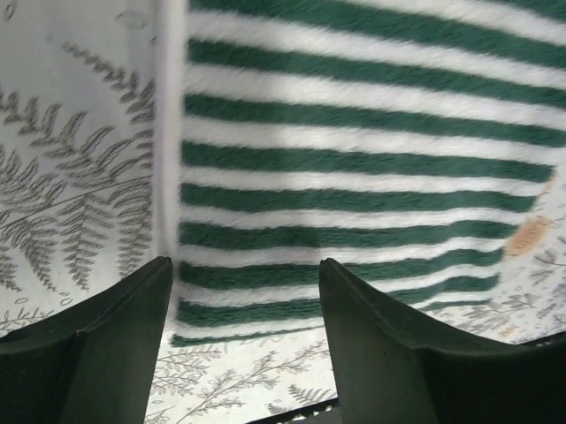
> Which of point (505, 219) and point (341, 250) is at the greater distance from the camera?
Point (505, 219) is more distant.
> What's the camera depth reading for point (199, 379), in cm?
The depth is 21.0 cm.
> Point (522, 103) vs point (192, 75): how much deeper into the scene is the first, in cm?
Approximately 6.2 cm.
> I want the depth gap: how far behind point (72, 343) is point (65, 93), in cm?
5.3 cm farther.
